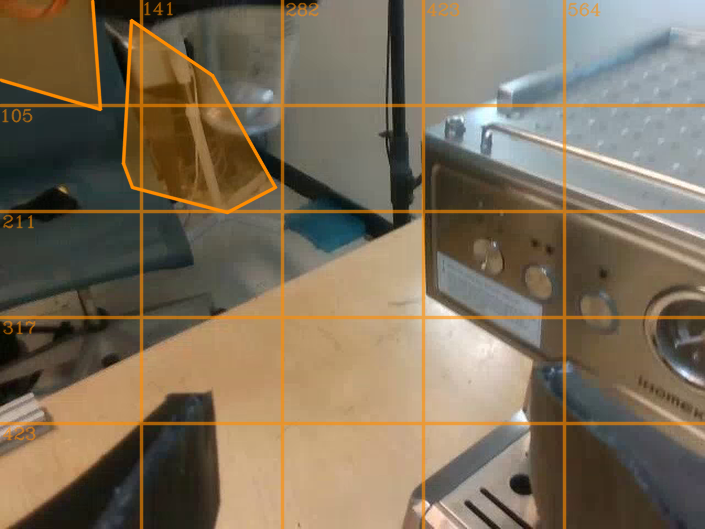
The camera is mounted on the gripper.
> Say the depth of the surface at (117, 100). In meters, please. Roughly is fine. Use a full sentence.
The surface at (117, 100) sits 1.5 meters from the camera.
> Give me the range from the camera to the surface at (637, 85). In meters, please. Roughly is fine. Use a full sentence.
The distance from the camera to the surface at (637, 85) is 0.4 meters.
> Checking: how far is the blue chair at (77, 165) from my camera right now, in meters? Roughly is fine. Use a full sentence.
In this image, the depth of the blue chair at (77, 165) is roughly 1.6 meters.
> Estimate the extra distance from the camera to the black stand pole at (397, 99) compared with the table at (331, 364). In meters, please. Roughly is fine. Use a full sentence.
The black stand pole at (397, 99) sits deeper in the scene than the table at (331, 364), by 0.6 meters.
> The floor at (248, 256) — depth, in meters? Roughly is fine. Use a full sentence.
The floor at (248, 256) sits 2.4 meters from the camera.
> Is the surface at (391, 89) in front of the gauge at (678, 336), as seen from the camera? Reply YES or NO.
NO
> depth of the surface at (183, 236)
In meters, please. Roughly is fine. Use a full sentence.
Along the camera's viewing axis, the surface at (183, 236) is 1.4 meters out.
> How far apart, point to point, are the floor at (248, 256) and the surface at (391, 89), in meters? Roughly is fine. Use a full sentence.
From the floor at (248, 256) to the surface at (391, 89) it is 1.3 meters.
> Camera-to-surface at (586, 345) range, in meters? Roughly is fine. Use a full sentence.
Looking through the camera, the surface at (586, 345) is about 0.3 meters away.
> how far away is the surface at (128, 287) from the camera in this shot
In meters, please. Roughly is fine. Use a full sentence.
The surface at (128, 287) has a depth from the camera of 2.3 meters.
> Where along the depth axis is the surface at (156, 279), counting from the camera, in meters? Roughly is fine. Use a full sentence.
The camera depth at the surface at (156, 279) is 2.3 meters.
